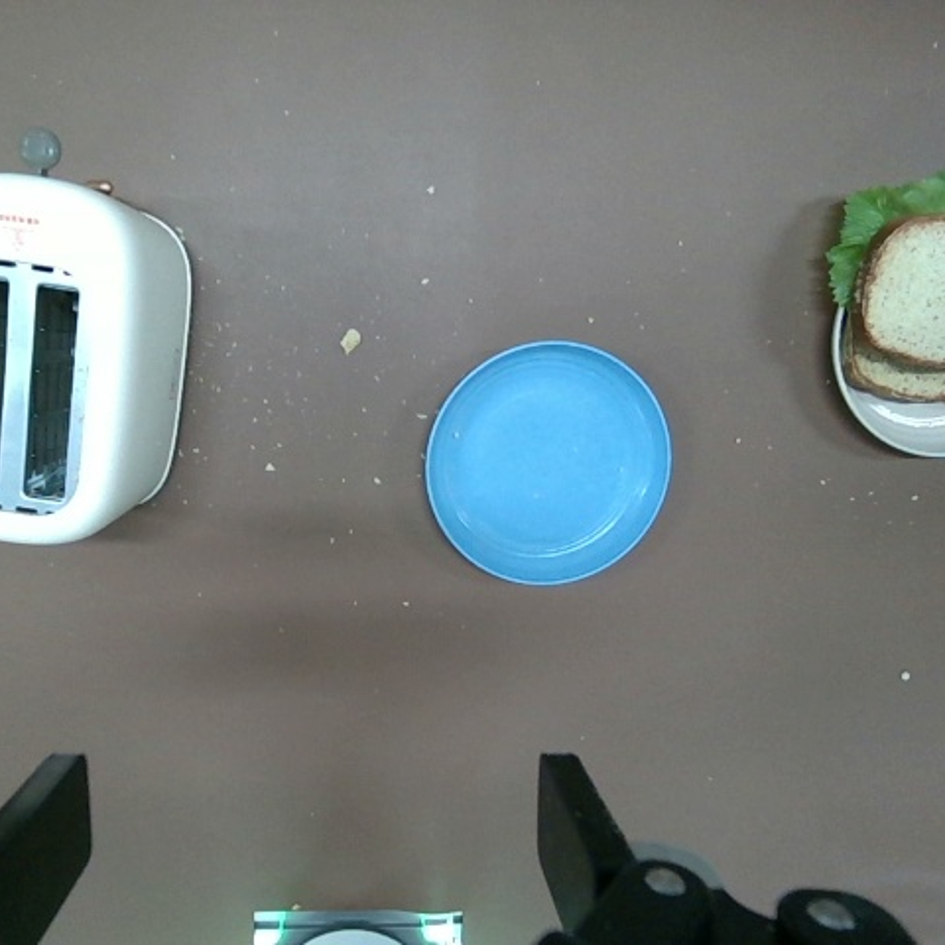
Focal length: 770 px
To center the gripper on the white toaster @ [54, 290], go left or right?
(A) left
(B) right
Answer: A
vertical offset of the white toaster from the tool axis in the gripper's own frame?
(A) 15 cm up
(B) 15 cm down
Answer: A
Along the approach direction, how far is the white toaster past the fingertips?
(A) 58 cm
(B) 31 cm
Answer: B
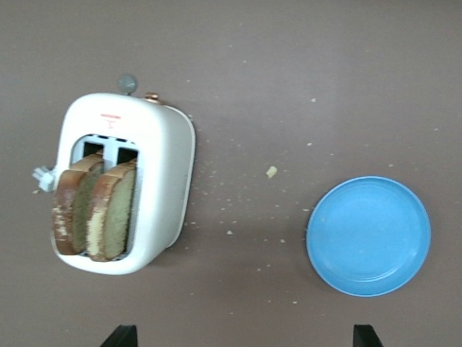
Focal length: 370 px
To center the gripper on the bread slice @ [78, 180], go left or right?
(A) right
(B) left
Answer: B
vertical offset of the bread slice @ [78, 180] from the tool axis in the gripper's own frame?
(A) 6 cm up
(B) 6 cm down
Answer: A
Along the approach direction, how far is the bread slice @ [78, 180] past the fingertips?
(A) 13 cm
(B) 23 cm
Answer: B
